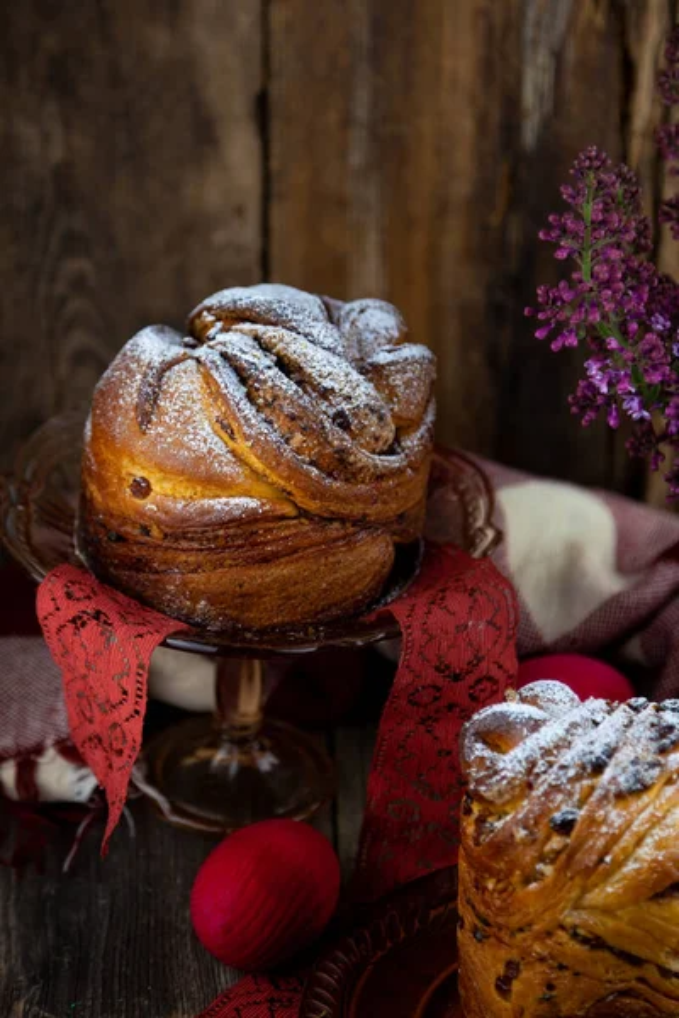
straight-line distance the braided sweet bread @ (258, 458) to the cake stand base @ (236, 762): 0.19 m
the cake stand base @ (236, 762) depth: 0.84 m
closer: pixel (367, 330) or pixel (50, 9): pixel (367, 330)
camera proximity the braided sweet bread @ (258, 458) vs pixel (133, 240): the braided sweet bread @ (258, 458)
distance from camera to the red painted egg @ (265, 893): 0.69 m
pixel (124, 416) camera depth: 0.72 m
